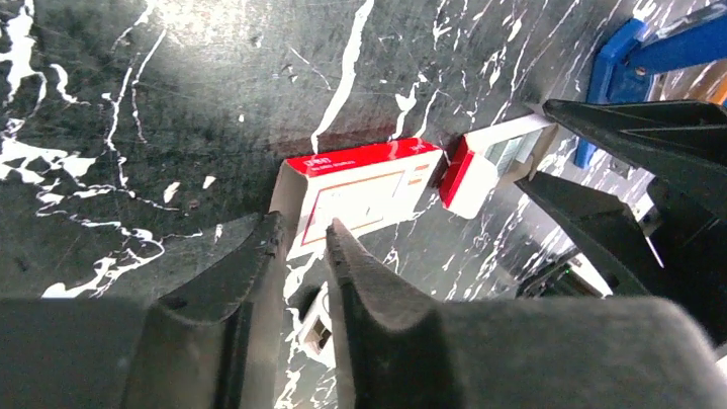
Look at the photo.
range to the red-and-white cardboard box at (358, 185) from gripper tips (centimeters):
2.4
